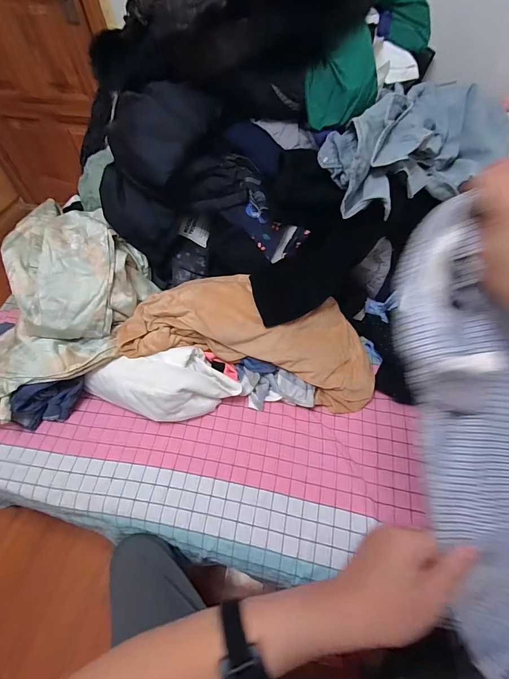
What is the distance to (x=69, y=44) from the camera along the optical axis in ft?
4.549

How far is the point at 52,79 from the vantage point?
1.505 meters

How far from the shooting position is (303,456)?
2.267ft

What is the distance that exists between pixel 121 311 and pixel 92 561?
0.880 m

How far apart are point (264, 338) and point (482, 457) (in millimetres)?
457

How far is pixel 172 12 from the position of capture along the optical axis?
0.656 meters

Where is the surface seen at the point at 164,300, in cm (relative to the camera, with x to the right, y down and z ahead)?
(-19.9, -8.7, 73.5)

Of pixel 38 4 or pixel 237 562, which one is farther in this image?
pixel 38 4

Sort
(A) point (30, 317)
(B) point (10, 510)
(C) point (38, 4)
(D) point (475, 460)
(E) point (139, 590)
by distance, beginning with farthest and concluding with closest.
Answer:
(C) point (38, 4), (B) point (10, 510), (A) point (30, 317), (E) point (139, 590), (D) point (475, 460)

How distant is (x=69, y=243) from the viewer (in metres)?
0.751

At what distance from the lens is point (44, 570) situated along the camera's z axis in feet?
3.334

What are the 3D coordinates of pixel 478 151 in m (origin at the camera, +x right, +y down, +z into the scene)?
(0.503, -0.423, 0.746)

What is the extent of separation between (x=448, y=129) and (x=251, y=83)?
1.493 ft

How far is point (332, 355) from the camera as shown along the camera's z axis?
2.435ft

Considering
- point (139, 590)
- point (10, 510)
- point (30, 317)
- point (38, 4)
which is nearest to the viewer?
point (139, 590)

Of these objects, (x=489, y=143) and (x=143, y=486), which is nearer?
(x=143, y=486)

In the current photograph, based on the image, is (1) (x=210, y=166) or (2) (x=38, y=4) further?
(2) (x=38, y=4)

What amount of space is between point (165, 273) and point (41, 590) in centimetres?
102.3

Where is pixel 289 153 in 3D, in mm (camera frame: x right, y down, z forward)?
(69, -363, 650)

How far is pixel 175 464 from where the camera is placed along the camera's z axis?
0.683m

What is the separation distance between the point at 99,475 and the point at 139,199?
1.995 ft

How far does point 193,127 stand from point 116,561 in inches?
33.05

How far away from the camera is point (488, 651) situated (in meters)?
0.325
